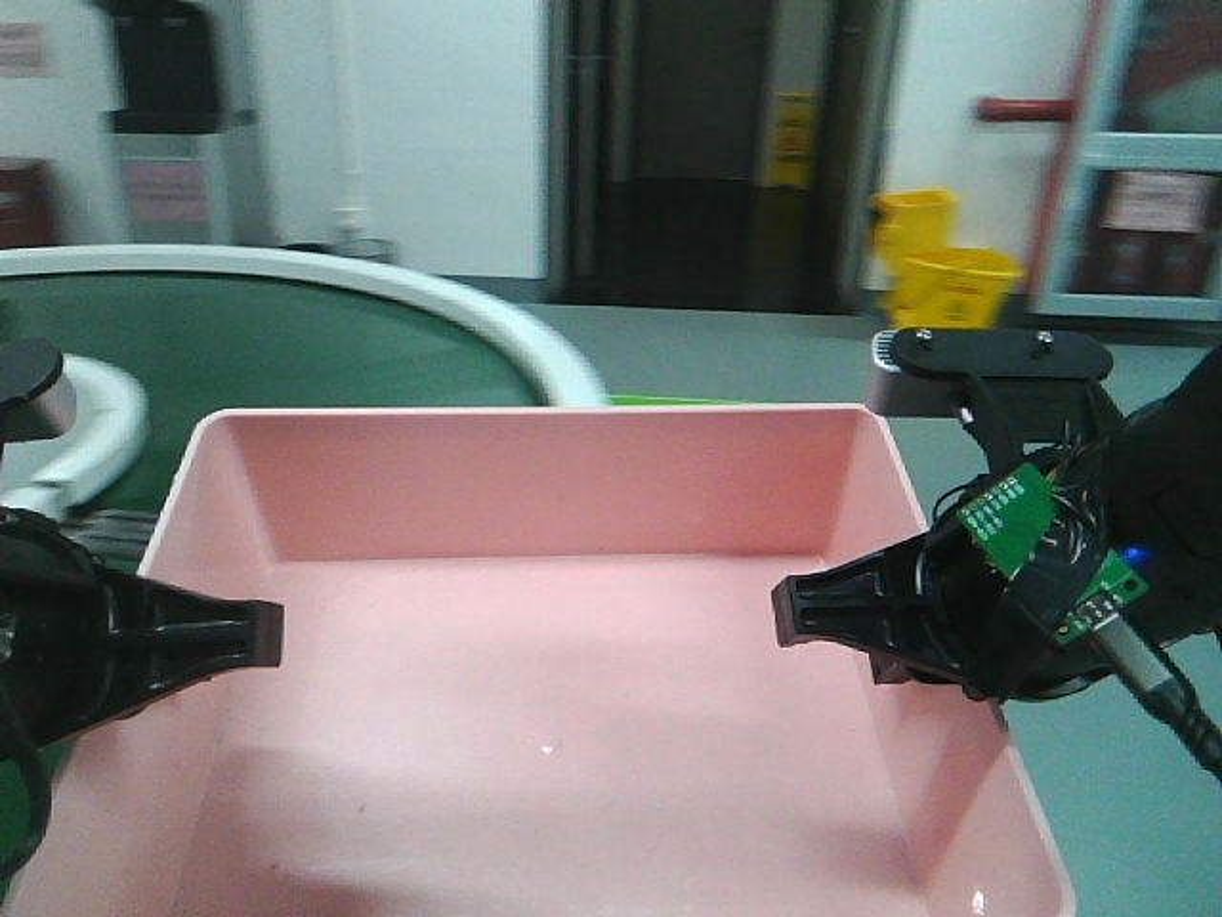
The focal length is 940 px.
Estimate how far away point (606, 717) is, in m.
0.435
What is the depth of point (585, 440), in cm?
45.6
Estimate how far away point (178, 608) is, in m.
0.294
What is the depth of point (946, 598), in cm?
31.8
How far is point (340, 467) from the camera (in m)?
0.457
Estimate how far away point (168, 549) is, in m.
0.389
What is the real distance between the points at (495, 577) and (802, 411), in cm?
18.1
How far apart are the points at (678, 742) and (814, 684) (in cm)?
7.5
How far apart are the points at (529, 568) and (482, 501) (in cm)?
4.9
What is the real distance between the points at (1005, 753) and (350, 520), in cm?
31.9
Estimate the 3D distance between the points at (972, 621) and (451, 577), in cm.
27.7
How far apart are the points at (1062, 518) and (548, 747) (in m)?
0.255
